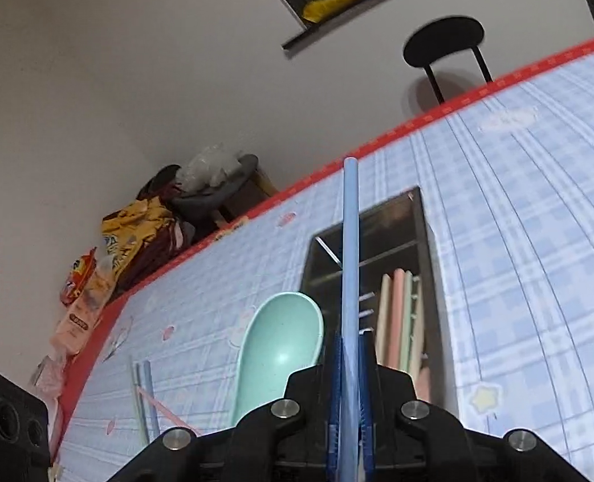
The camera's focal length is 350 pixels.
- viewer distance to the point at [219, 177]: 43.6 inches
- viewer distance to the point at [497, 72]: 36.8 inches
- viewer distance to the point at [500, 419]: 5.0 inches
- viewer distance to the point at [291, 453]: 2.7 inches
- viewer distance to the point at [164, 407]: 12.8 inches
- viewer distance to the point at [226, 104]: 47.5 inches
